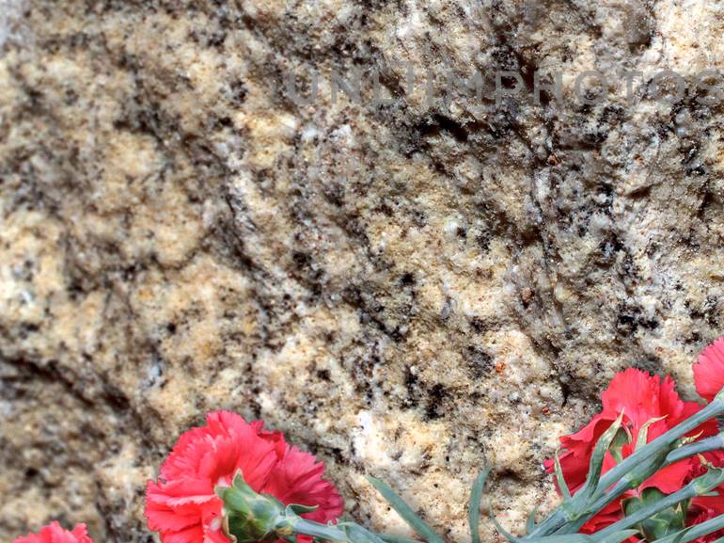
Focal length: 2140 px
For this image, determine the depth of the red carnation @ (217,471). 0.72 m
From where this photo was taken, how far away is the spot at (309,320)? 0.83 m
Check whether the distance from the camera to the spot at (455,151) is below 0.4 m. Write 1 for yes and 0 for no. 0
Work out how far the spot at (45,61) is from the camera's viewpoint. 0.91 m
Give the depth of the spot at (151,136) relative to the camera. 0.87 m
